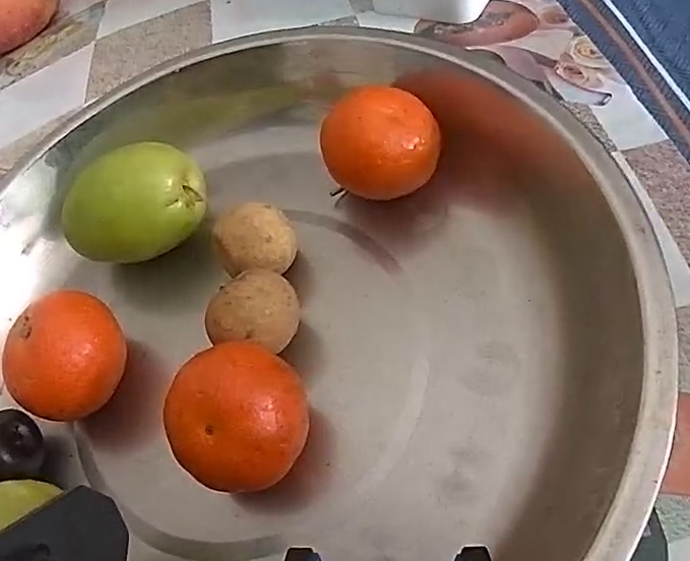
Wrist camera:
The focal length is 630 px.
What's the depth of the surface at 275,122 in this frame? Use inches. Number only.
=> 8.8
Is the surface at 458,75 out past 3 in from the camera?
=> Yes.
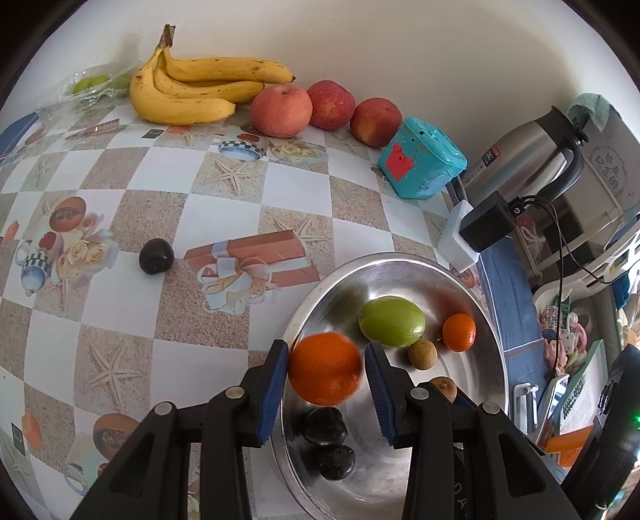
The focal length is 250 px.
What's the depth of the surface at 158,202 in this frame? Use inches. Number only.
=> 6.5
Is the surface at 500,306 out past 28 in from the camera?
=> No.
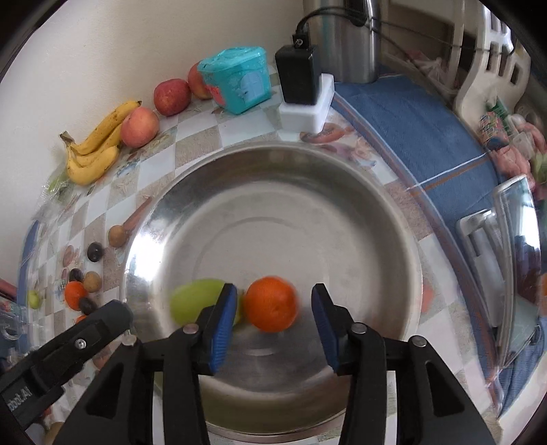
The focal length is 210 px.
What's the depth of the surface at 297,198 in this frame? Use inches. Number only.
=> 7.1
Is the surface at 351,223 out past 4.2 in from the camera?
=> Yes.
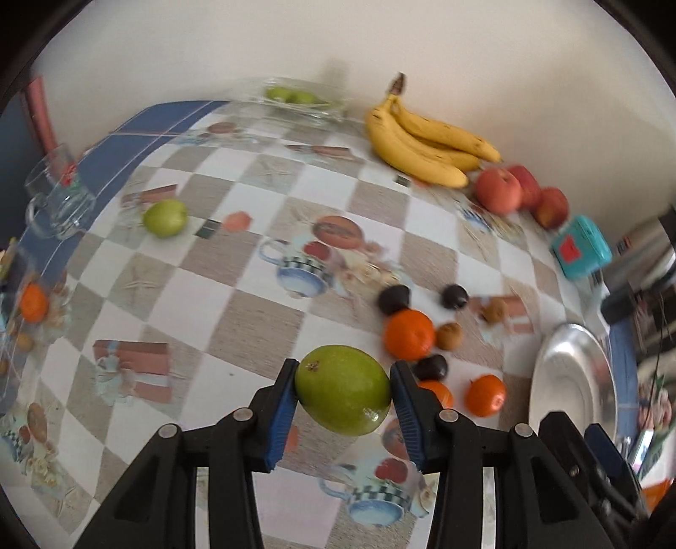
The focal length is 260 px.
What's the depth of the surface at 333,461 in this frame? Use inches. Number only.
=> 6.3
Is the surface at 283,381 out past 9.3 in from the camera?
=> No.
